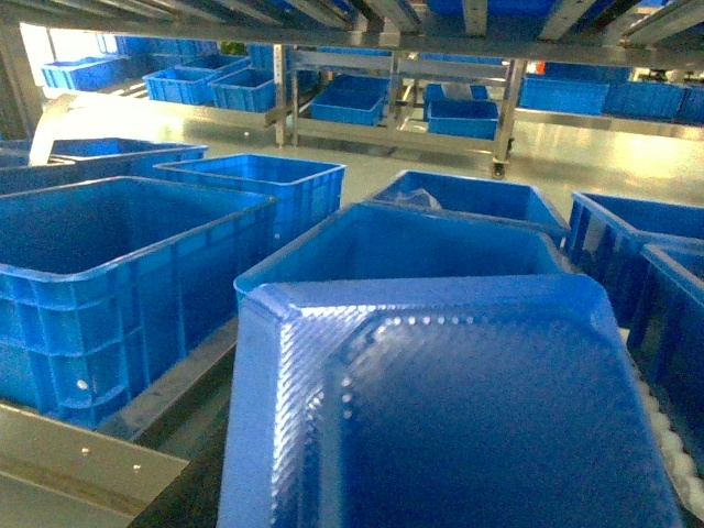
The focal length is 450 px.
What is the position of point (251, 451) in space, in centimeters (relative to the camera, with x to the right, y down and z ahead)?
(-1.9, 3.0, 7.4)

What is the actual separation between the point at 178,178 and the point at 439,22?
670 mm

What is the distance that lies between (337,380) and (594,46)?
1094 mm

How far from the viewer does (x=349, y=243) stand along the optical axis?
2.419 ft

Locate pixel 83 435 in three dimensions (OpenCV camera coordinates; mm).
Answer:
(-258, 150, 406)

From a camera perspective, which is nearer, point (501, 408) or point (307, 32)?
point (501, 408)

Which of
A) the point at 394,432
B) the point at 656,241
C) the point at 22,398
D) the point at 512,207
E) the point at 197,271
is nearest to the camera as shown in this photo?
the point at 394,432

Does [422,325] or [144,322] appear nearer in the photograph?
[422,325]

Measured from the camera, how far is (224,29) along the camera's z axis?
110.1 cm

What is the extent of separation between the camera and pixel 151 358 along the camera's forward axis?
0.480 meters

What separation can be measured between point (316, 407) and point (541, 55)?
1086 mm

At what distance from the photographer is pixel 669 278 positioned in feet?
1.884

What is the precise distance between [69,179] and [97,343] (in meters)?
0.640

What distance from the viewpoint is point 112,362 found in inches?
16.99

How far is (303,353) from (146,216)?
852mm

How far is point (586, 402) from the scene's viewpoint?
0.232ft

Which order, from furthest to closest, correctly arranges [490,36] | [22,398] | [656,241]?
[490,36], [656,241], [22,398]

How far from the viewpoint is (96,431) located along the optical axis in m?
0.414

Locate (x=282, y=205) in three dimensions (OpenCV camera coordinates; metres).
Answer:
(-0.159, -0.138, 0.882)

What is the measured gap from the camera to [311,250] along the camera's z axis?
55.5cm

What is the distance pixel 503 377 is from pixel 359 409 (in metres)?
0.025

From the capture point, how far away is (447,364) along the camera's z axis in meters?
0.075

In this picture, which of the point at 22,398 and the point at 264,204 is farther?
the point at 264,204
